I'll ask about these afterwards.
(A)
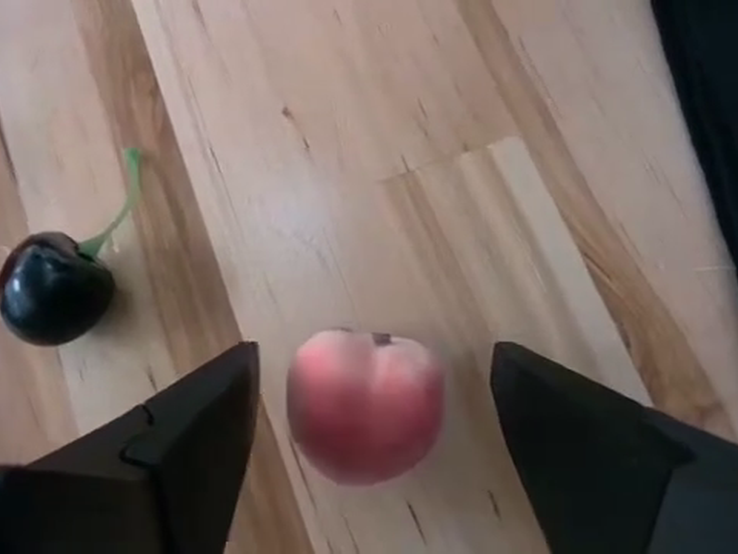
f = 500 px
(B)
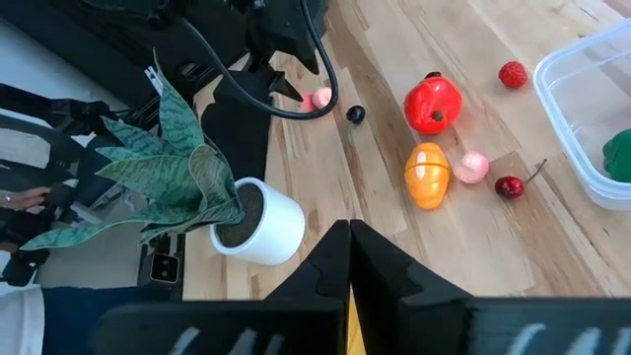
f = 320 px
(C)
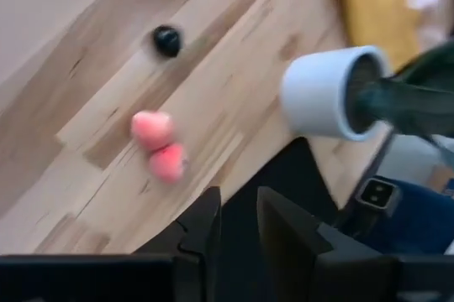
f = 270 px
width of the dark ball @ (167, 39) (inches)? Around 0.8 inches, I'd say.
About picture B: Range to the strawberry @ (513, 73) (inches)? Close to 12.9 inches.
